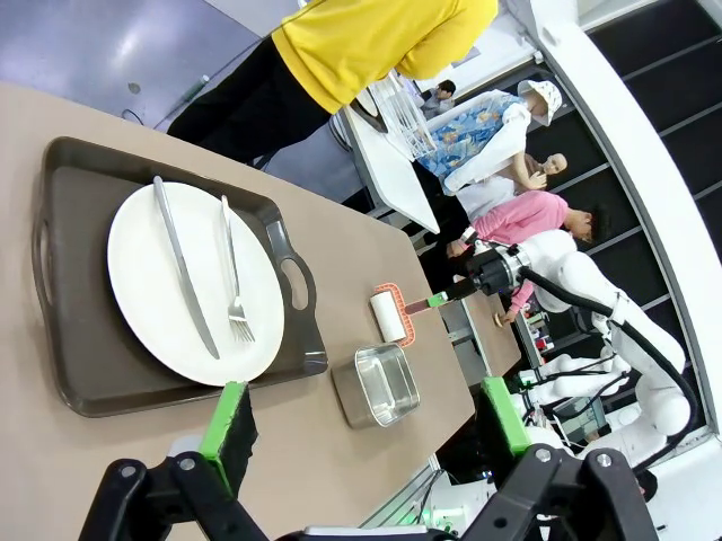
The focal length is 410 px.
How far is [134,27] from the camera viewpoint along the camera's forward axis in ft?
5.460

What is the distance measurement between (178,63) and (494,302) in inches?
99.30

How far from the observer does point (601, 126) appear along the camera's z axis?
3.081 metres

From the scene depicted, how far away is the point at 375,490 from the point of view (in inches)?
22.84

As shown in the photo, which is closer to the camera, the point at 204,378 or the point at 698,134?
the point at 204,378

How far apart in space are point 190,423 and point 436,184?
2.038 m

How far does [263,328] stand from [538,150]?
3709 millimetres

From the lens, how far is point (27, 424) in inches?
9.21

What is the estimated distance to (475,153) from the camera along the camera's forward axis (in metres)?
1.951

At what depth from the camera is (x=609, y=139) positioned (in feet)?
10.022

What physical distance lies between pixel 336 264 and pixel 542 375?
2.250 metres

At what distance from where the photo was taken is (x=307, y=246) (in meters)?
0.730

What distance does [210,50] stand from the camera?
2.231 m

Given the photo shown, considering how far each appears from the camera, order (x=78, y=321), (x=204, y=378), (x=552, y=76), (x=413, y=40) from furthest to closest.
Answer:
(x=552, y=76) > (x=413, y=40) > (x=204, y=378) > (x=78, y=321)

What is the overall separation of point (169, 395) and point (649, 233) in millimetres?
3886

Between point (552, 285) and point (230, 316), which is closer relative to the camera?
point (230, 316)

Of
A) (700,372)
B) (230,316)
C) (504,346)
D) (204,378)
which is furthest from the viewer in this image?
(700,372)

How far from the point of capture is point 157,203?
440 millimetres

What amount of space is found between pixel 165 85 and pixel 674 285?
159.54 inches

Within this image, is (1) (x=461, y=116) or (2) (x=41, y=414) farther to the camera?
(1) (x=461, y=116)

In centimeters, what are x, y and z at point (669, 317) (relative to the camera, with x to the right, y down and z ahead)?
(282.2, 36.9, 297.1)

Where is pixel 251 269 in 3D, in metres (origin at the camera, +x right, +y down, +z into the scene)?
(-0.147, -0.009, 0.540)

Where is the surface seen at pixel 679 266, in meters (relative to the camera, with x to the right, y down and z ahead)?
(2.779, -0.089, 2.794)
